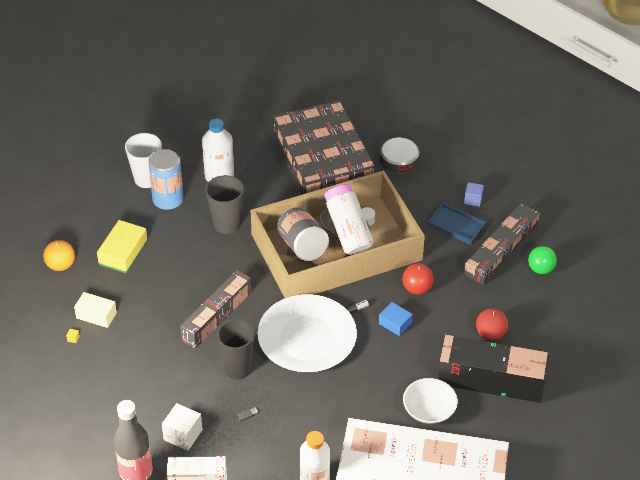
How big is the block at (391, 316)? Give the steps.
True span ≈ 5.7 cm
Edges: (382, 311), (407, 326)
Span in pixels = sqrt((407 - 382)^2 + (326 - 311)^2) = 29 px
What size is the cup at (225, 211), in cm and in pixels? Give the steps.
True span ≈ 12.1 cm
Edges: (225, 175), (225, 233)
Span in pixels = 233 - 175 = 58 px
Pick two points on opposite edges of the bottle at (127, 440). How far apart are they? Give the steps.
True span ≈ 5.8 cm
Edges: (114, 443), (147, 438)
Span in pixels = sqrt((147 - 114)^2 + (443 - 438)^2) = 33 px
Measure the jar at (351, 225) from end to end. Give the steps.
True span ≈ 13.9 cm
Edges: (336, 187), (361, 251)
Span in pixels = sqrt((361 - 336)^2 + (251 - 187)^2) = 69 px
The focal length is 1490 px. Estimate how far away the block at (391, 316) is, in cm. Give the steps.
Distance from the camera = focal length * true span / span in pixels = 1490 * 5.7 / 29 = 292.9 cm
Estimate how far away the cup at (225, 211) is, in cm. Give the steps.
Distance from the camera = focal length * true span / span in pixels = 1490 * 12.1 / 58 = 310.8 cm
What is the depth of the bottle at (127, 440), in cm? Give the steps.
Distance from the camera = focal length * true span / span in pixels = 1490 * 5.8 / 33 = 261.9 cm
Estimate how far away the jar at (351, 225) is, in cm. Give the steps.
Distance from the camera = focal length * true span / span in pixels = 1490 * 13.9 / 69 = 300.2 cm
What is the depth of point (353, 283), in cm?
303.0
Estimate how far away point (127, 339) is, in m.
2.930
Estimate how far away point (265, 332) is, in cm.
292.3
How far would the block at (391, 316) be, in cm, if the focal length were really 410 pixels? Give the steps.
Distance from the camera = focal length * true span / span in pixels = 410 * 5.7 / 29 = 80.6 cm
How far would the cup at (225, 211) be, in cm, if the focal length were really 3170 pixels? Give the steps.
Distance from the camera = focal length * true span / span in pixels = 3170 * 12.1 / 58 = 661.3 cm
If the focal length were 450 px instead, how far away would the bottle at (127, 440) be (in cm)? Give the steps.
Distance from the camera = focal length * true span / span in pixels = 450 * 5.8 / 33 = 79.1 cm
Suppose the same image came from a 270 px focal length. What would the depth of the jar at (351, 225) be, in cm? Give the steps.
Distance from the camera = focal length * true span / span in pixels = 270 * 13.9 / 69 = 54.4 cm
